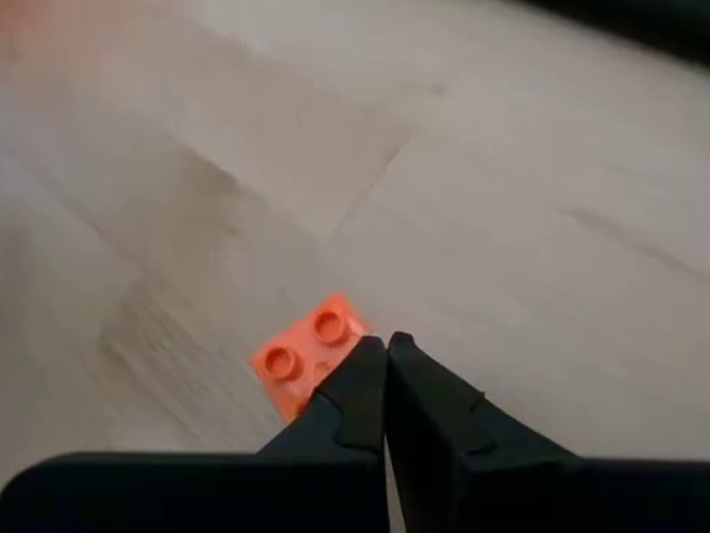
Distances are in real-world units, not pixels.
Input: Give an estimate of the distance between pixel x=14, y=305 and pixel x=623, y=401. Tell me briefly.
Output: About 0.205 m, straight-line.
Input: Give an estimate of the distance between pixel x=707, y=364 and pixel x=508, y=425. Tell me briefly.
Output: About 0.091 m, straight-line.
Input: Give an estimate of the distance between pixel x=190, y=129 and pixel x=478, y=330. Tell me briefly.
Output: About 0.132 m, straight-line.
